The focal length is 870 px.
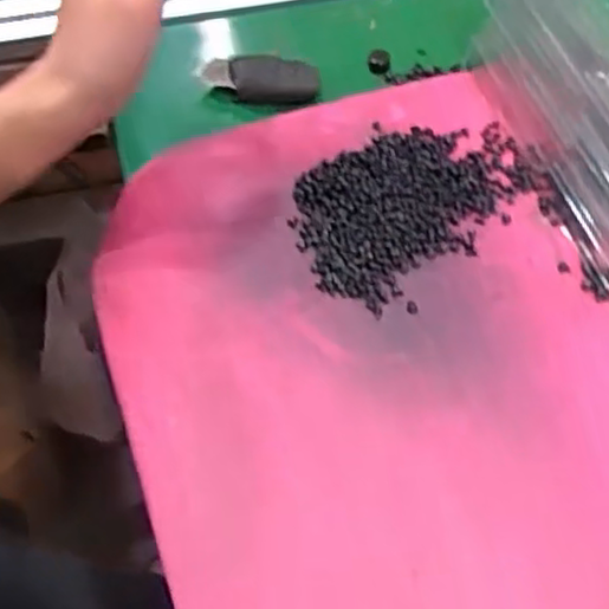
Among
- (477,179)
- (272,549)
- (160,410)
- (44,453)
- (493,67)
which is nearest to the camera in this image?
(272,549)

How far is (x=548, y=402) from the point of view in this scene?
0.42 meters

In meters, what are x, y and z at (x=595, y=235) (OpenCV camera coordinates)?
(0.152, -0.036, 0.455)

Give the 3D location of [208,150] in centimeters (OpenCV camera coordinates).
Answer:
(-5.5, -8.8, 49.4)

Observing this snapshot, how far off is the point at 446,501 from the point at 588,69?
8.85 inches

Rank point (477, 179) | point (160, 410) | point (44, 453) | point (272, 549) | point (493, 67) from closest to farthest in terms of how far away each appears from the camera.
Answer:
point (272, 549) < point (160, 410) < point (477, 179) < point (493, 67) < point (44, 453)

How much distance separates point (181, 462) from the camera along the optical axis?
0.40 meters

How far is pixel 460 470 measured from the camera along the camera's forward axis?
399 millimetres

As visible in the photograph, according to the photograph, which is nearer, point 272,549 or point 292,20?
point 272,549

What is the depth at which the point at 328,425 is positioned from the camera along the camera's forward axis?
0.41 meters

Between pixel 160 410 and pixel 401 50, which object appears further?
pixel 401 50

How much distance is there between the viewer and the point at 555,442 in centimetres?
40.9

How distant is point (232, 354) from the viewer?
16.89 inches

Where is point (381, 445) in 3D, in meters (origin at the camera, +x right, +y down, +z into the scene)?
(0.035, 0.064, 0.407)

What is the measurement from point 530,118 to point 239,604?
1.057 ft

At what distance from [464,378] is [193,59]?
0.27m

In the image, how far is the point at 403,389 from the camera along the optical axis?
1.387 feet

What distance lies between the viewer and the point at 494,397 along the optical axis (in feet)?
1.38

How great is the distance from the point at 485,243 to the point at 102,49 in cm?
22.1

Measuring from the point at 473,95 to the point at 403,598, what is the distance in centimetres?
29.7

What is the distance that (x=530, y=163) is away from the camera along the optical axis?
0.50 metres

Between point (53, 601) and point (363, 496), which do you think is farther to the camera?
point (53, 601)

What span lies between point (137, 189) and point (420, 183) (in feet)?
0.52
